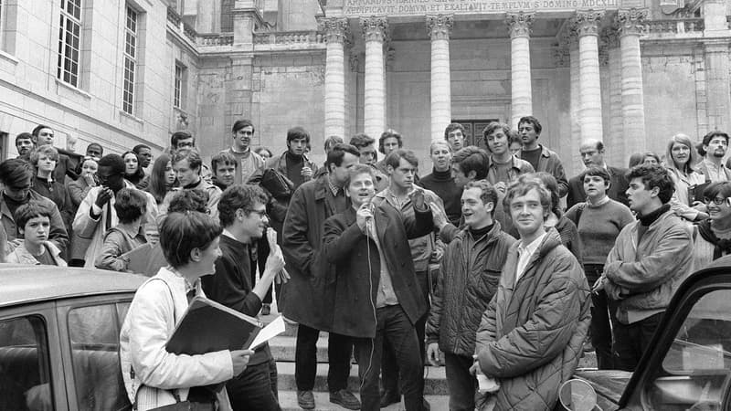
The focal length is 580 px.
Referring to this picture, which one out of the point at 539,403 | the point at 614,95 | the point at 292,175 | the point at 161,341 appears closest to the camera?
the point at 161,341

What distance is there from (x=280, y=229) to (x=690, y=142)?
5.62 m

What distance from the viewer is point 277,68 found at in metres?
28.0

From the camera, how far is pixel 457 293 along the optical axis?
458 centimetres

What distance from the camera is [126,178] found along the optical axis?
302 inches

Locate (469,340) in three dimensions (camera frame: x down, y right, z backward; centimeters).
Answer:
(101, 78, -436)

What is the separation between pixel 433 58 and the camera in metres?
24.6

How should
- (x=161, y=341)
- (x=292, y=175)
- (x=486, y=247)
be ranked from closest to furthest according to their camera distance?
1. (x=161, y=341)
2. (x=486, y=247)
3. (x=292, y=175)

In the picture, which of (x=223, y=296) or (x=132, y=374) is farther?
(x=223, y=296)

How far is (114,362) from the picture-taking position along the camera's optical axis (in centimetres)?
293

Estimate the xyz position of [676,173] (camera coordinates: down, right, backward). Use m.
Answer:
(-0.43, 4.15, -7.74)

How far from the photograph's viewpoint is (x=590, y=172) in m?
6.26

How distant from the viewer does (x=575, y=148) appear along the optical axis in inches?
999

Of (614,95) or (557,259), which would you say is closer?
(557,259)

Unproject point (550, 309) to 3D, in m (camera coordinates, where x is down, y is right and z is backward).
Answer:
(0.63, 1.12, -3.50)

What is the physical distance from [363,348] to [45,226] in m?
3.38

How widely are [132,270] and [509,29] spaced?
22.9m

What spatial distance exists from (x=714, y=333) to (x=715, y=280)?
191mm

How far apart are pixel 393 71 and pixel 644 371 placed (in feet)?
89.2

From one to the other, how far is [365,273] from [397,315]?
454 millimetres

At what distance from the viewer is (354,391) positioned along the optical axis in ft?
19.8

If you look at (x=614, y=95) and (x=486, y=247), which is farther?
(x=614, y=95)

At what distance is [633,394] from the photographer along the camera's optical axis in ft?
7.67
